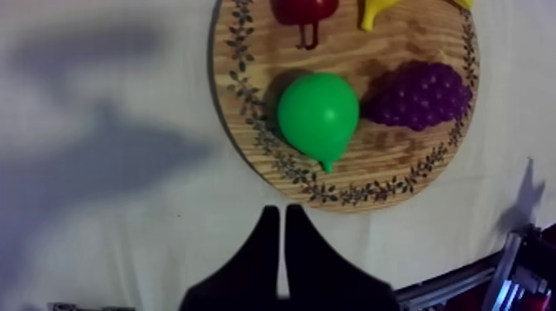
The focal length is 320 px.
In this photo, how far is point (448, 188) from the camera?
0.376m

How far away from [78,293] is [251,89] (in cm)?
28.5

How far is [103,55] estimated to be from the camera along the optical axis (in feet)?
0.808

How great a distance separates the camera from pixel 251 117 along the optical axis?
0.958 ft

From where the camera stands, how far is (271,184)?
12.13 inches

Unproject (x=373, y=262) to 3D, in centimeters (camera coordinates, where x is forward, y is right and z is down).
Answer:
(36.4, 11.7, 12.8)

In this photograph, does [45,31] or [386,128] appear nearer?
[45,31]

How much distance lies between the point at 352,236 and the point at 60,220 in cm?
31.4

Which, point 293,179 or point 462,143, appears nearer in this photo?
point 293,179

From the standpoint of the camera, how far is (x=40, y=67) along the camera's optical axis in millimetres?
227

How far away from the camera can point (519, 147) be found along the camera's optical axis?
0.414 meters

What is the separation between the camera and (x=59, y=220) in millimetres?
260

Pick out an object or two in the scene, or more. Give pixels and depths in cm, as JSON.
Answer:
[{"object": "bare metal rail", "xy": [451, 276], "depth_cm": 41.8}]

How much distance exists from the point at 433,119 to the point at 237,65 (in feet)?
0.659

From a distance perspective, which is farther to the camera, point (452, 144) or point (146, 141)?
point (452, 144)

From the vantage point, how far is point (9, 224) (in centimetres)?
24.1

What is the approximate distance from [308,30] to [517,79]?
1.212 feet

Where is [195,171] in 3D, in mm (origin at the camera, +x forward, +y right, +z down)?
(292, -76, 13)
